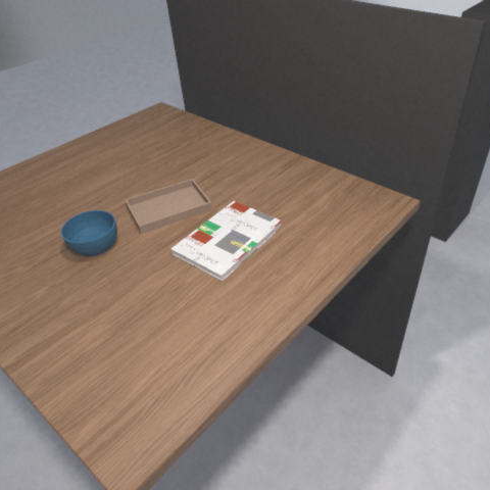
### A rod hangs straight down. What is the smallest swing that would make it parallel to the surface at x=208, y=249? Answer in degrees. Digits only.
90

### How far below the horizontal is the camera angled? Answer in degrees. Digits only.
41

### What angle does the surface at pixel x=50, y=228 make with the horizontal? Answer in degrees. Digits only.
0

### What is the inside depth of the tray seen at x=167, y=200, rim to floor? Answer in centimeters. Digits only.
1.9

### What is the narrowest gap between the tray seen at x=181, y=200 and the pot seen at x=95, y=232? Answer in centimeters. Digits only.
4.5

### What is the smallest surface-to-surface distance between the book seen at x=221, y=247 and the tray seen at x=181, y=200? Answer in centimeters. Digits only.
3.4

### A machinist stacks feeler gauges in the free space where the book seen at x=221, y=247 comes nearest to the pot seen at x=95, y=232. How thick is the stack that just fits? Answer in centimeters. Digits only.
13.1

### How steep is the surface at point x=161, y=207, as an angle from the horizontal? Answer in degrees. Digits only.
0

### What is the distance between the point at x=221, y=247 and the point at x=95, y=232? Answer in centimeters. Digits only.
31.4

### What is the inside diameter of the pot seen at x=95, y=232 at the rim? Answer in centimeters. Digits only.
11.0

